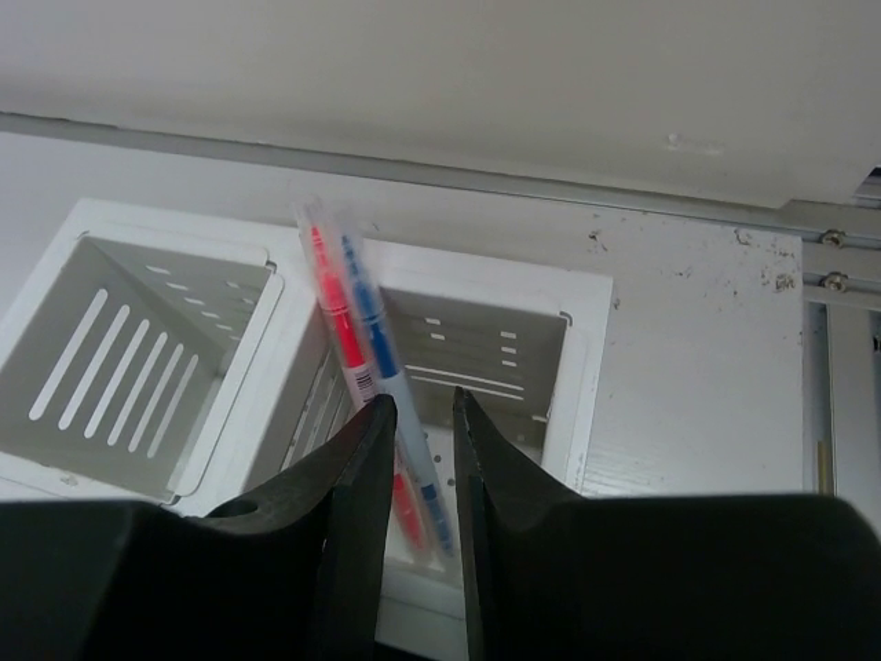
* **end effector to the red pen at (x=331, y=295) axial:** 0.031m
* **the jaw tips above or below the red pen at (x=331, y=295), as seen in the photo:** below
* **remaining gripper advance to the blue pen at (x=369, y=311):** 0.028m
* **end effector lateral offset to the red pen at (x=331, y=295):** left by 0.028m
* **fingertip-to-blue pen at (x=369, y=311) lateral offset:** left by 0.016m
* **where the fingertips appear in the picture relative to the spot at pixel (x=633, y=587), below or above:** above
